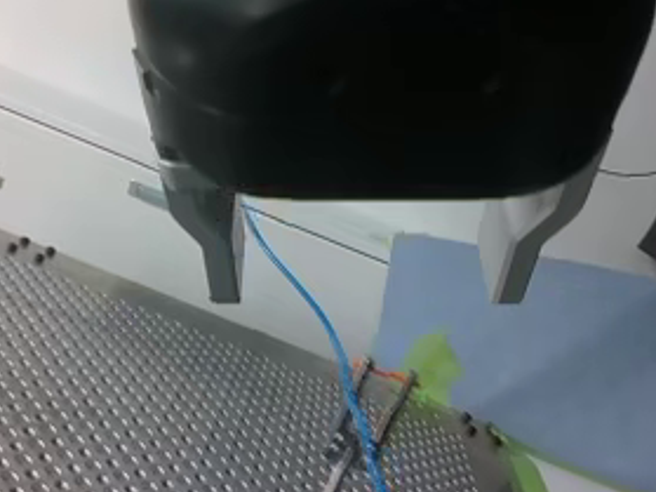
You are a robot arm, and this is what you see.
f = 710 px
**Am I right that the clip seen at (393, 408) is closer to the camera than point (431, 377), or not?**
yes

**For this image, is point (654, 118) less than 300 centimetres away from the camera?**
yes

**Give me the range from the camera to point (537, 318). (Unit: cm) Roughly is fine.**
about 115 centimetres

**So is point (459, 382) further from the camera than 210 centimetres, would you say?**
no

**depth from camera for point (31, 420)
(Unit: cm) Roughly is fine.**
about 49 centimetres

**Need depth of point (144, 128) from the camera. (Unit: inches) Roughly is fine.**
about 54 inches

